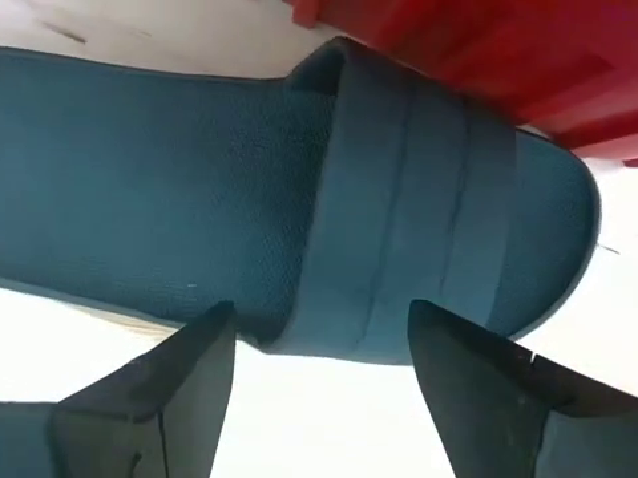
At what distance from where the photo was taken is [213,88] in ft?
0.467

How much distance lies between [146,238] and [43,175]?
3.8cm

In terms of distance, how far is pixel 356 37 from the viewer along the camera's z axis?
7.00 inches

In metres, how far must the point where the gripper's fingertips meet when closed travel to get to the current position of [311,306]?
0.008

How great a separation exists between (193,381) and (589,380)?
0.062 metres

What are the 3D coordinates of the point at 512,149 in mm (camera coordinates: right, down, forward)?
(64, -30, 148)

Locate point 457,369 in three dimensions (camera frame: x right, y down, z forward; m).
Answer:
(0.026, 0.025, 0.084)

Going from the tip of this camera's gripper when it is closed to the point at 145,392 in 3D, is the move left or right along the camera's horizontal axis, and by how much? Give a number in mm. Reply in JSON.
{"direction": "left", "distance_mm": 26}

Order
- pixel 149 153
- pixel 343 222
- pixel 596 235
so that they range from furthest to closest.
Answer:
pixel 596 235 > pixel 149 153 > pixel 343 222

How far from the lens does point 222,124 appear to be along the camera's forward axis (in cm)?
14.0

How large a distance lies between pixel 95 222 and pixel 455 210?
0.368 feet

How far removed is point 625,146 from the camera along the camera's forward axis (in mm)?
181

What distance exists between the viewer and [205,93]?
0.464 feet

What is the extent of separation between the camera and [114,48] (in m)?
0.163

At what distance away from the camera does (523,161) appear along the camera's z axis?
0.155 metres

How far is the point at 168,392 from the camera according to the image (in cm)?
5.9

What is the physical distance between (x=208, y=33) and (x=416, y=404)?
0.571 ft

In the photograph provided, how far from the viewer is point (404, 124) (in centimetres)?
12.6

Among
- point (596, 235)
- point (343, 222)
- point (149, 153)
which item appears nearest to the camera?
point (343, 222)

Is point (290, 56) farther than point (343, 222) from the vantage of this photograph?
Yes

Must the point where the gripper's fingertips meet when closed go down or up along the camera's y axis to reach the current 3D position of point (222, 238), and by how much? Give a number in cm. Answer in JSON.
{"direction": "up", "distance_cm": 1.9}

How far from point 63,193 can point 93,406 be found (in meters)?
0.101

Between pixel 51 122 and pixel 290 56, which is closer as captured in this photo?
pixel 51 122

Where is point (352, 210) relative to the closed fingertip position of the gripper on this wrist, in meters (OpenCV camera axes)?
(0.008, -0.027, 0.007)

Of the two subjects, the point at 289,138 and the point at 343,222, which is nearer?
the point at 343,222

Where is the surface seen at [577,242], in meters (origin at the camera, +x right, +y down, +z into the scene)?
(0.095, 0.001, 0.167)

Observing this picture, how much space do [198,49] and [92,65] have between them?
4.7cm
